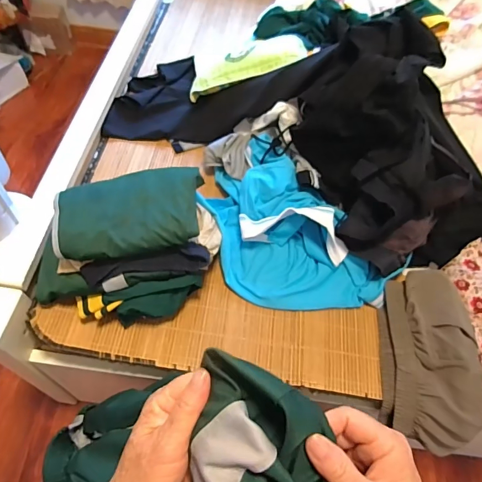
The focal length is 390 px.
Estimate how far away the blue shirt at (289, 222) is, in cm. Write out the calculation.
Endpoints: (216, 167), (359, 306)
Actual size ≈ 41.2 cm
Size in pixels = √((359 − 216)² + (306 − 167)²) = 199 px
Depth = focal length × actual size ÷ size in pixels = 390 × 41.2 ÷ 199 = 80.7 cm
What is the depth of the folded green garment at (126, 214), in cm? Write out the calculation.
Endpoints: (51, 230), (196, 205)
Actual size ≈ 25.3 cm
Size in pixels = √((196 − 51)² + (230 − 205)²) = 147 px
Depth = focal length × actual size ÷ size in pixels = 390 × 25.3 ÷ 147 = 67.1 cm
